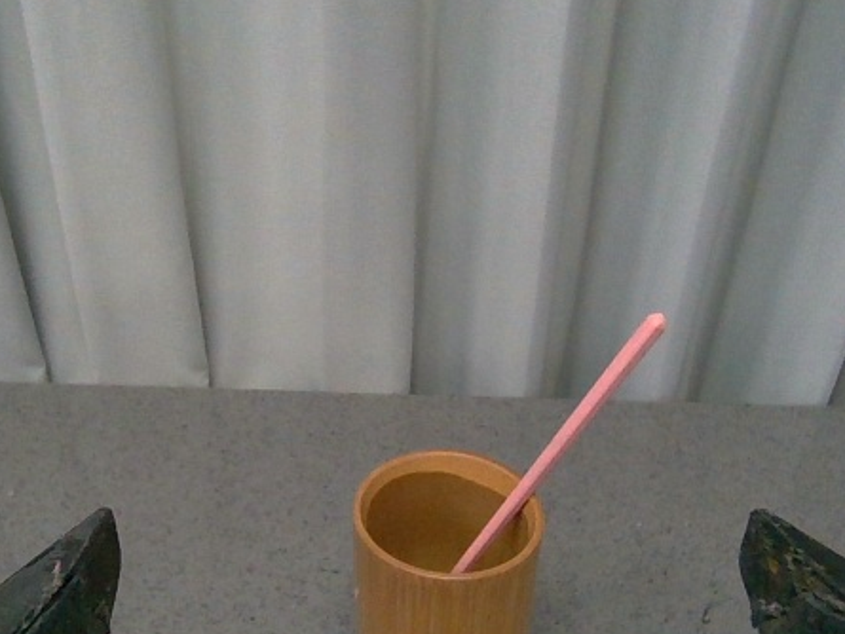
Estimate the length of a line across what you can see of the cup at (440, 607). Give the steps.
Real size ≈ 7.5 cm
Opposite edges: (357, 607), (530, 607)
Size in the image = 530 - 357 = 173 px
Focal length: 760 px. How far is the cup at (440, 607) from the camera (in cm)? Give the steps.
Depth = focal length · real size / size in the image = 760 · 7.5 / 173 = 32.9 cm
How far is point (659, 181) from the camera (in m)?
0.571
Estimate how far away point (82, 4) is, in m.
0.483
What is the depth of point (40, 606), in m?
0.079
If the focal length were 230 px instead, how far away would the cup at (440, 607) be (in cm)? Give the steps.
Depth = focal length · real size / size in the image = 230 · 7.5 / 173 = 10.0 cm
